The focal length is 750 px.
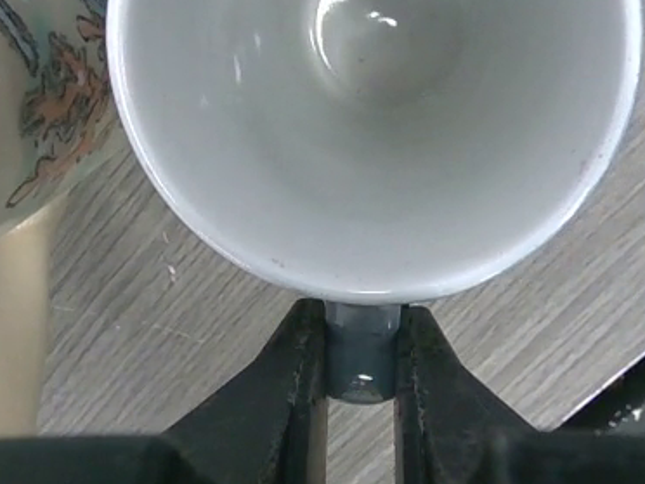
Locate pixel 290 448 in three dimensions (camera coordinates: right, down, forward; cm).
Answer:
(-0.3, 2.2, 8.1)

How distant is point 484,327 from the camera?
216 millimetres

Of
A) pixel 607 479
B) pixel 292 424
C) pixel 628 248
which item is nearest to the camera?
pixel 607 479

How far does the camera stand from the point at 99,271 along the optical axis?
0.23 metres

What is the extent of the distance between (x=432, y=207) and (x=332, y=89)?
40 mm

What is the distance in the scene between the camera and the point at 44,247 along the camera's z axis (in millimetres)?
178

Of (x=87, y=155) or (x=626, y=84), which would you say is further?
(x=87, y=155)

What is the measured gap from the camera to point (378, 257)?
0.12 metres

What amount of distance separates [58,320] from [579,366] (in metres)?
0.16

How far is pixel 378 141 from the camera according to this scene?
0.14m

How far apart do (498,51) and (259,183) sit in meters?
0.05

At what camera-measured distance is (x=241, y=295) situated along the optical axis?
8.84 inches

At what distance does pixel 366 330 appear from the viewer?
130 millimetres

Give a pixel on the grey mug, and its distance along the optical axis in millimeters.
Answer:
(371,40), 146 millimeters

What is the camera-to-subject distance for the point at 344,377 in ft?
0.44

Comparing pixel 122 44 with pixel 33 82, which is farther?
pixel 33 82

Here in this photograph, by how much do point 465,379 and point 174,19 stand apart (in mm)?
67

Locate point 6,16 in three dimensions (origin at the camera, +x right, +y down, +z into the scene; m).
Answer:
(-0.049, -0.035, 0.119)
